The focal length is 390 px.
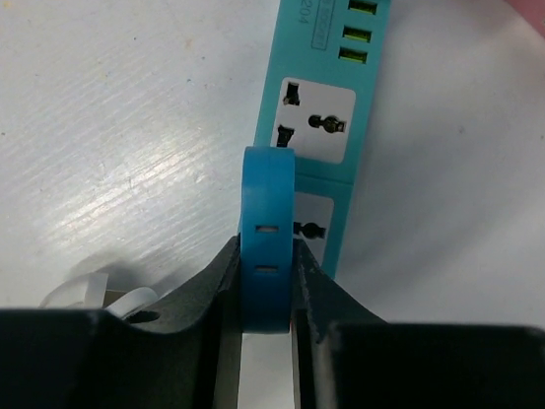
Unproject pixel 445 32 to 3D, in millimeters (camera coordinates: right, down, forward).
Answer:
(91, -90, 196)

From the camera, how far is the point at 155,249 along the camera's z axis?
209 mm

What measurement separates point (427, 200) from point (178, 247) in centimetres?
13.6

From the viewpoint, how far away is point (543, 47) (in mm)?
195

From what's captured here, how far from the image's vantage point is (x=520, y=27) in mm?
195

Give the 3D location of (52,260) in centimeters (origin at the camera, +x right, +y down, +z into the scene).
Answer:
(-11.8, 3.0, 21.1)

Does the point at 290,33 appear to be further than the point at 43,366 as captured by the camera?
Yes

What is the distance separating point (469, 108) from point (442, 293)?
0.10 metres

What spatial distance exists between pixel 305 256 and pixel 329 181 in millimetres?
61

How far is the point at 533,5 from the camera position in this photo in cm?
18.0

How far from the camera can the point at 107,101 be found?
20.2 centimetres

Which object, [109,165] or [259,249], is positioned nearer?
[259,249]

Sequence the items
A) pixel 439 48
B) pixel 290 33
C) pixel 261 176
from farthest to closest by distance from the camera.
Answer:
pixel 439 48 → pixel 290 33 → pixel 261 176

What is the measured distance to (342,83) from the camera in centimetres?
16.9

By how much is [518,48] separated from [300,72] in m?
0.12

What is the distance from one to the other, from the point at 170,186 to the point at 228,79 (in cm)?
6.4

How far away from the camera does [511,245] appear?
0.679 feet

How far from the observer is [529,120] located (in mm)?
200

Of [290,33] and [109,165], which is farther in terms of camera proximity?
[109,165]

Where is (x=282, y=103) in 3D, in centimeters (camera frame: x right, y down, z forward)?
(0.4, -4.5, 17.1)

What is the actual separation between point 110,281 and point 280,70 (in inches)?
5.59

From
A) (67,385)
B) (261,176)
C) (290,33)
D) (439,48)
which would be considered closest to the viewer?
(67,385)

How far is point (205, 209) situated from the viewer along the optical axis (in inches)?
8.14
